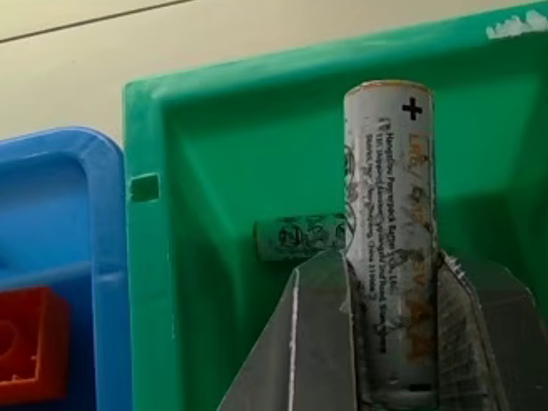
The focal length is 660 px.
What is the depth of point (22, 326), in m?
0.206
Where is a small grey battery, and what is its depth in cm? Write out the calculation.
Pixel: (390, 176)
Edge pixels: (387, 80), (394, 409)
Size in pixels = sqrt((394 - 387)**2 + (409 - 80)**2) = 329 px
Real size ~ 4.7 cm
Distance = focal length * real size / size in pixels = 660 * 4.7 / 329 = 9.4 cm
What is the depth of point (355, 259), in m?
0.090
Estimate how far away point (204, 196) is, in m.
0.185
